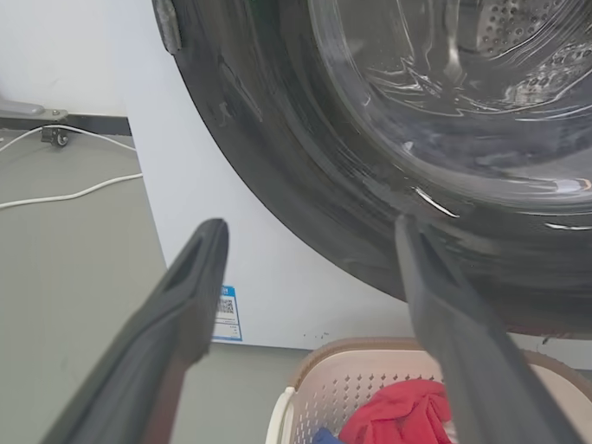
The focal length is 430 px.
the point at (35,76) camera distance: 1.012m
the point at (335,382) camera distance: 0.451m
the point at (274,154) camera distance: 0.334m
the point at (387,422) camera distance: 0.433m
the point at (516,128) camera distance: 0.354m
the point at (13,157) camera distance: 1.015m
